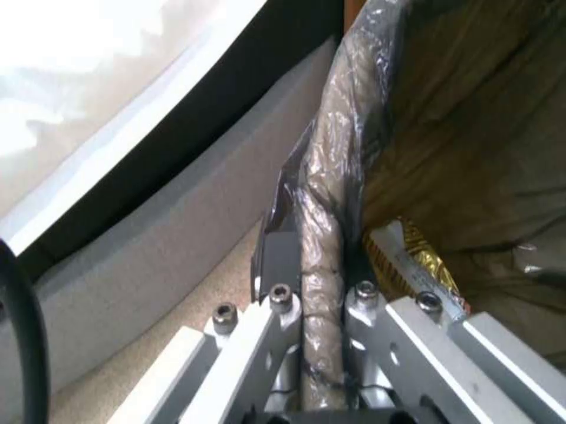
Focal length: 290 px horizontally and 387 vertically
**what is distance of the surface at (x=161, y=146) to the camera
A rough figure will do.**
around 423 mm

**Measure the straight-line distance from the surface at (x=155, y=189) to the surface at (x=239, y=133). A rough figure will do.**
around 162 mm

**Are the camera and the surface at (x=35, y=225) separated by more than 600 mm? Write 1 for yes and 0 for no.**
0

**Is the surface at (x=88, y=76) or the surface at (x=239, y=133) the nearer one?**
the surface at (x=88, y=76)

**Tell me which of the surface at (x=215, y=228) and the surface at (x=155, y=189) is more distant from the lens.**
the surface at (x=215, y=228)

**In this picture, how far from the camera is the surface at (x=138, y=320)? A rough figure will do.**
around 508 mm

